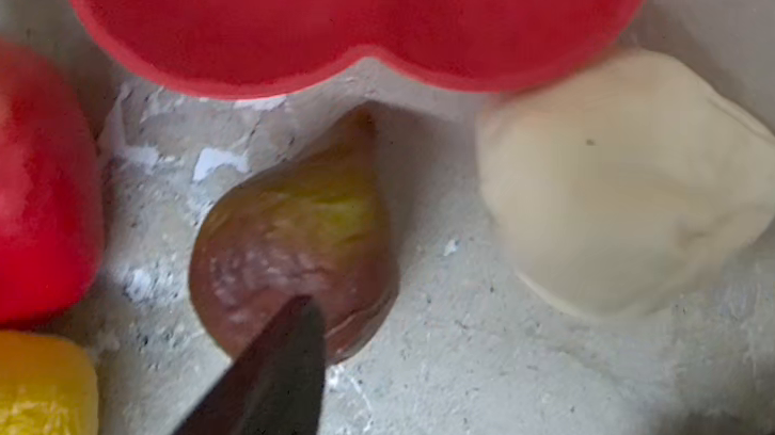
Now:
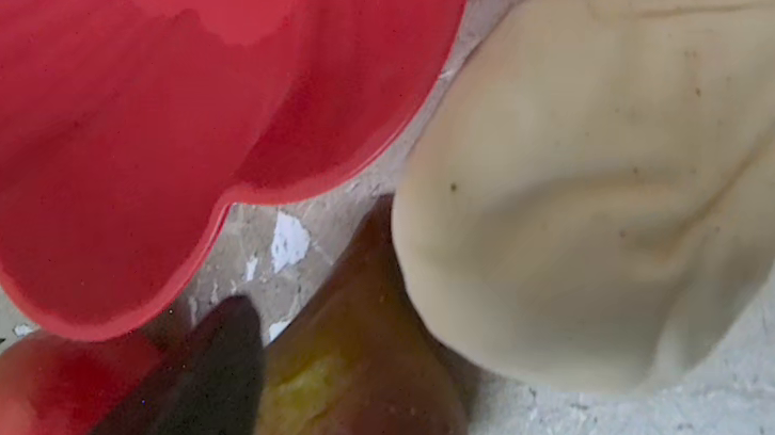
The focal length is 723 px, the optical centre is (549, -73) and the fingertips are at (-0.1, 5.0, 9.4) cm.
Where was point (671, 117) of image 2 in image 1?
[717, 173]
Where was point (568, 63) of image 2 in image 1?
[685, 110]
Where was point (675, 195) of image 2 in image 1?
[701, 216]
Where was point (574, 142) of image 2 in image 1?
[680, 158]
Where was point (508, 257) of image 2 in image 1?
[605, 204]
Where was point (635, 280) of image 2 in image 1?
[666, 253]
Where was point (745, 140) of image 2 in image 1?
[732, 206]
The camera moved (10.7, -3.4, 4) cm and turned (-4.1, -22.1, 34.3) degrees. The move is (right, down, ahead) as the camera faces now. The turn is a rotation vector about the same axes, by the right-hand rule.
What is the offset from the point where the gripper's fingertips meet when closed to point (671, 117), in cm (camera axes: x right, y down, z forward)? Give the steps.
In image 1: (717, 173)
Lens distortion: small
With the camera's turn undone = (717, 173) rotated by (4.1, 22.1, -34.3) degrees = (1163, -90)
Disparity in x = 1163 - 671 = 492 px
Pixels from centre = 1163 - 549 = 614 px
Depth = (focal length × move right - pixels from centre × move ahead) / disparity = (723 × 10.7 - 614 × 4) / 492 = (7736.1 - 2456) / 492 = 5280.1 / 492 = 10.7 cm
Right of the camera ≈ 1.8 cm
Down from the camera ≈ 2.6 cm
From the fingertips = (right, down, depth) - fingertips = (1.8, 2.6, 10.7) - (-0.1, 5.0, 9.4) = (1.9, -2.4, 1.3) cm
Would the fingertips close on that exact spot? no
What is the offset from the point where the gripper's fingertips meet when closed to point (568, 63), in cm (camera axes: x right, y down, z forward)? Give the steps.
In image 1: (685, 110)
Lens distortion: small
With the camera's turn undone = (685, 110) rotated by (4.1, 22.1, -34.3) degrees = (1078, -131)
Disparity in x = 1078 - 568 = 510 px
Pixels from centre = 1078 - 549 = 529 px
Depth = (focal length × move right - pixels from centre × move ahead) / disparity = (723 × 10.7 - 529 × 4) / 510 = (7736.1 - 2116) / 510 = 5620.1 / 510 = 11.0 cm
Right of the camera ≈ 0.3 cm
Down from the camera ≈ 1.9 cm
From the fingertips = (right, down, depth) - fingertips = (0.3, 1.9, 11.0) - (-0.1, 5.0, 9.4) = (0.4, -3.1, 1.6) cm
Would the fingertips close on that exact spot? no
